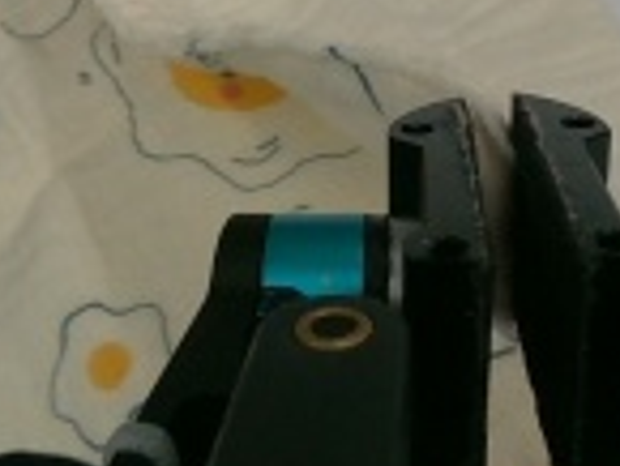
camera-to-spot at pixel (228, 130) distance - 21.8cm.
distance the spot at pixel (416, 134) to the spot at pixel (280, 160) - 11.2cm.
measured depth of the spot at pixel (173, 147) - 22.1cm.
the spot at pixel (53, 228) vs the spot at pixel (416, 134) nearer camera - The spot at pixel (416, 134).
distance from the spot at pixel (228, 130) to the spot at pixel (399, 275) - 14.0cm.
